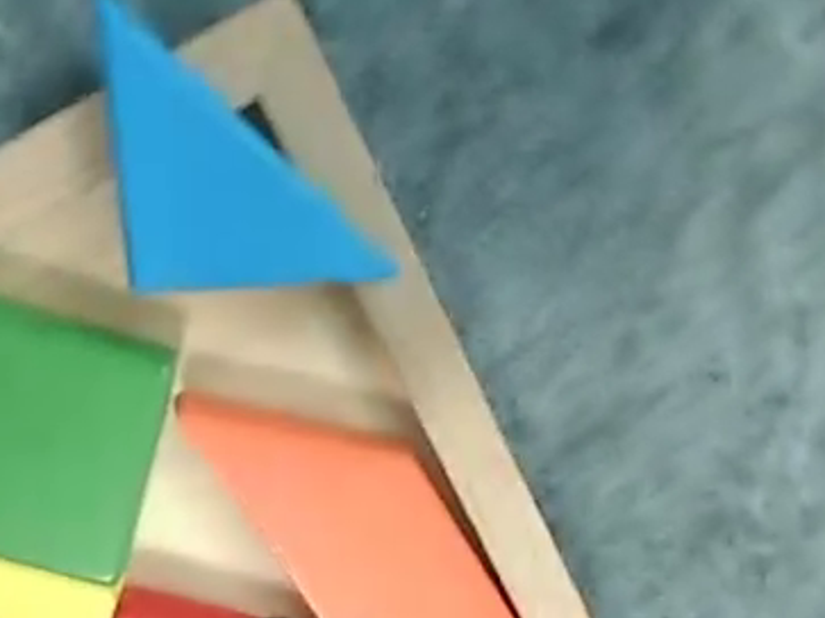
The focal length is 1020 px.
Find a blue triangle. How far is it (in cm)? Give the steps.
Location: (221, 214)
Opposite edges: (128, 258), (252, 128)
Apparent size = √((252 - 128)² + (258 - 128)²) = 180 px
Actual size ≈ 2.2 cm
Depth = focal length · actual size / apparent size = 1020 · 2.2 / 180 = 12.5 cm
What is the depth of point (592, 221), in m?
0.148
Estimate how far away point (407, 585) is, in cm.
15.6
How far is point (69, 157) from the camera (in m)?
0.133
